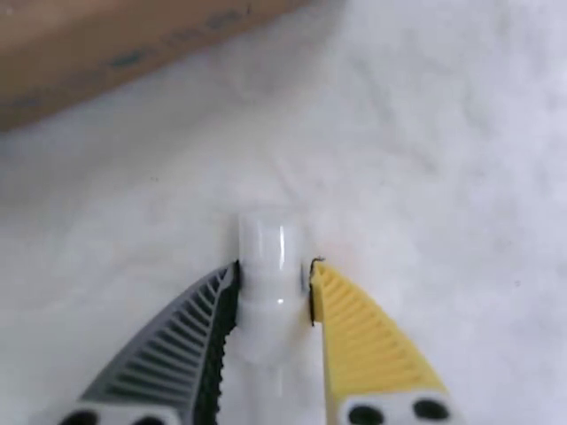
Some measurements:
Please report the distance between the lens and the point at (331, 50). (in centimeters) Answer: 12.2cm
How much distance separates the camera from the point at (437, 37) in centimeters? Answer: 12.5cm
Does the point at (523, 116) sit beyond the 30cm mark from the camera? Answer: no
How far back from the point at (397, 400) is the point at (489, 146) along the optical axis in centimeters? Answer: 5.9cm
